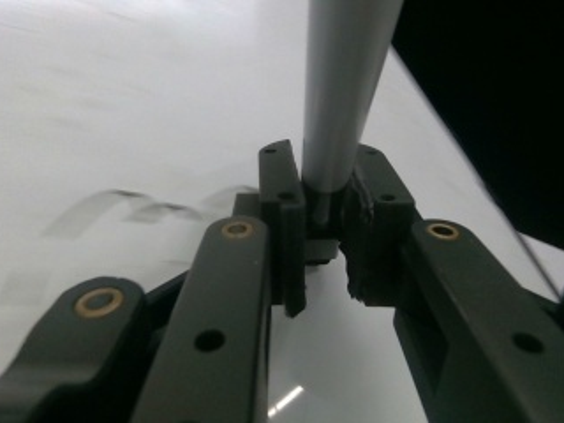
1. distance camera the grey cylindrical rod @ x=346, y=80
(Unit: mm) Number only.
67
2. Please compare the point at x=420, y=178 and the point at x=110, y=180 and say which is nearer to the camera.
point at x=110, y=180
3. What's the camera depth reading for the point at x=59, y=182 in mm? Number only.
97
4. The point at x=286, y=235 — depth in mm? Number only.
84
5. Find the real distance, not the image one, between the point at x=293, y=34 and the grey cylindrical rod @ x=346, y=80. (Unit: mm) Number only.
112
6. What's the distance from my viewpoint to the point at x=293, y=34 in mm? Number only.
164
